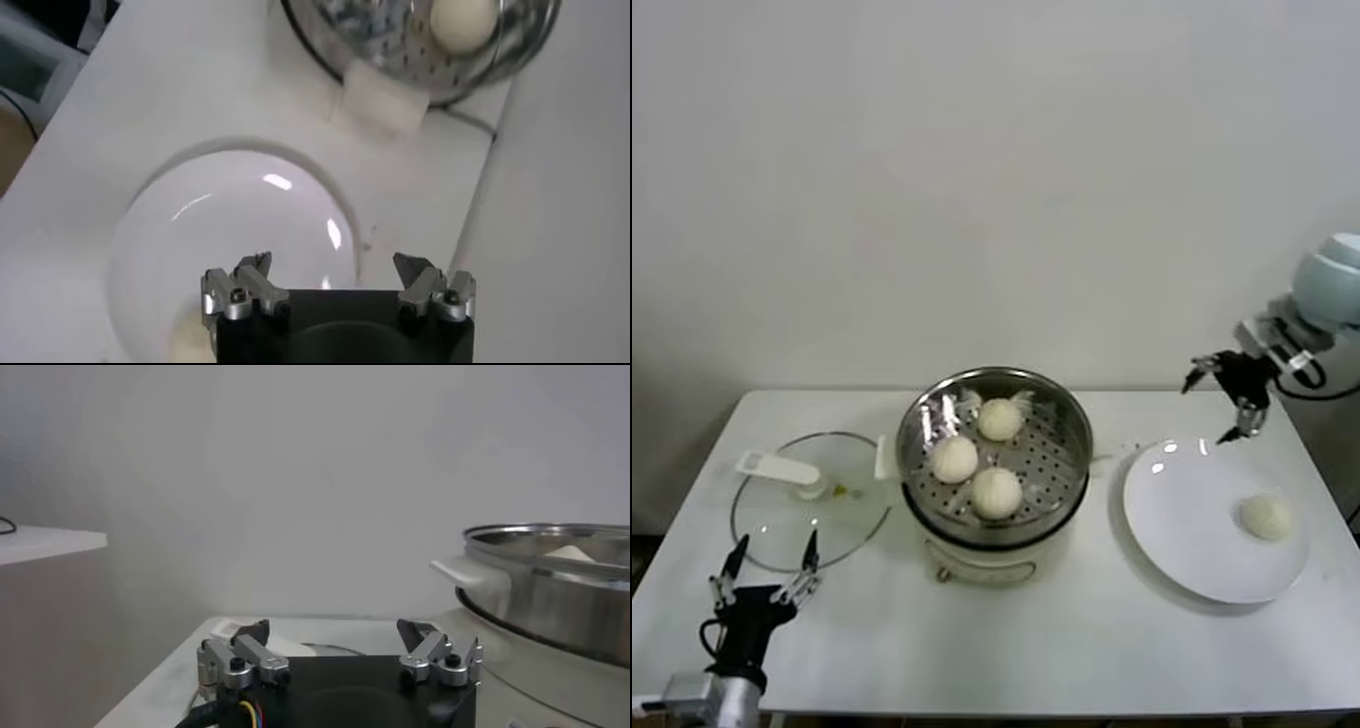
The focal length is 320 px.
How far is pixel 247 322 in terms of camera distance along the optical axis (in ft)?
0.455

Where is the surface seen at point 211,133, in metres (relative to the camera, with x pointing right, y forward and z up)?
(-0.145, 0.439, 0.067)

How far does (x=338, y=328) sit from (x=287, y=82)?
400mm

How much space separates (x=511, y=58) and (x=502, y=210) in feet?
0.842

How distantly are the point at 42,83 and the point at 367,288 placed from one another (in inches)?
37.35

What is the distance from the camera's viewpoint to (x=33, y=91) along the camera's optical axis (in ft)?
2.687

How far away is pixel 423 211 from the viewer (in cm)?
51.8

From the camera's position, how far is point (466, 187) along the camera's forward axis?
1.766 ft

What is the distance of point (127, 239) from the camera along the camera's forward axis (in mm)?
392

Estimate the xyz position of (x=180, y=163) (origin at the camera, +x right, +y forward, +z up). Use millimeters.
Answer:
(-183, 426, 26)

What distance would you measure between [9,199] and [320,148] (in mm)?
384

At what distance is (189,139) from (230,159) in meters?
0.062

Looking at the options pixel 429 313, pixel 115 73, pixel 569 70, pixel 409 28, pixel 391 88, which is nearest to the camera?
pixel 429 313

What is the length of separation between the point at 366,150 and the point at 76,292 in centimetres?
42.4

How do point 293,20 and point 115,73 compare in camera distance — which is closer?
point 293,20

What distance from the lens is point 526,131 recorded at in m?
0.513

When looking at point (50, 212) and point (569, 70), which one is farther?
point (569, 70)

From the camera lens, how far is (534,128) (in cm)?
50.3

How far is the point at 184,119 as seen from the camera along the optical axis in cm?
43.1

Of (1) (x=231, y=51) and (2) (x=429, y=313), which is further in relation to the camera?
(1) (x=231, y=51)

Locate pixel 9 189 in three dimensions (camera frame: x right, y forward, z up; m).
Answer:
(-0.359, 0.372, -0.008)

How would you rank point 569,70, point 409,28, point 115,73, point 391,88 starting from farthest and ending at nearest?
1. point 569,70
2. point 115,73
3. point 409,28
4. point 391,88

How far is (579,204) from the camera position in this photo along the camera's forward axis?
382mm
